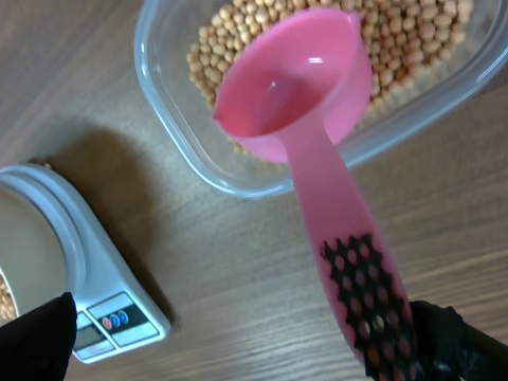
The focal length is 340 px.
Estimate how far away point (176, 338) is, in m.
0.339
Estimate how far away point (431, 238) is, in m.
0.217
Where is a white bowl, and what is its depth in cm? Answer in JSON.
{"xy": [8, 225], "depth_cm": 25.4}
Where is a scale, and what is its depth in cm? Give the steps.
Location: (122, 322)
Opposite edges: (37, 166), (127, 350)
Span in pixels = sqrt((127 - 37)^2 + (350 - 166)^2) = 205 px
Actual span: about 20.4 cm
Depth = focal length * actual span / span in pixels = 340 * 20.4 / 205 = 33.8 cm
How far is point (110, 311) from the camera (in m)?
0.334
